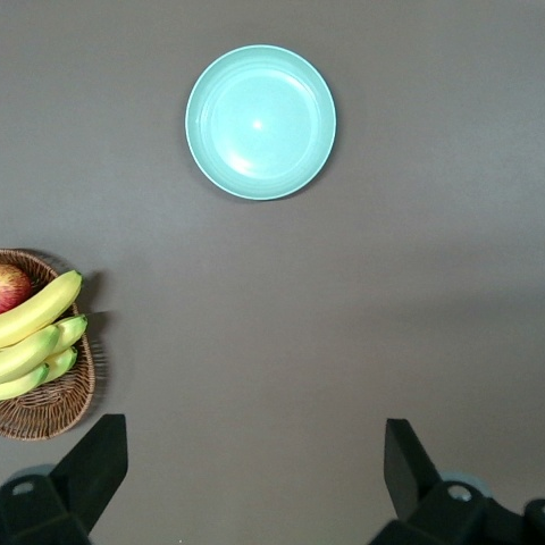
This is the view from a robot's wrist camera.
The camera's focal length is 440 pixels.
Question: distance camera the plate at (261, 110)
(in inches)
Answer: ~23.5 in.

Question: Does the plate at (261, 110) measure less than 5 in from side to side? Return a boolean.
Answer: False

